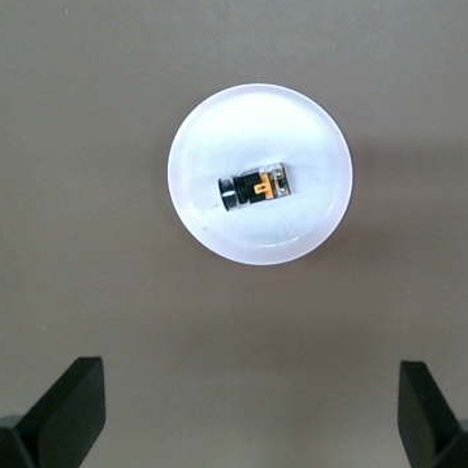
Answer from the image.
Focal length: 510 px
Query: For alignment with the pale round plate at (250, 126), what lateral step should the arm take? A rough figure will do.
Result: Left: 25 millimeters.
Query: how far is the pale round plate off the gripper line vertically in the hand cam
A rough figure will do.
Result: Up: 84 millimeters.
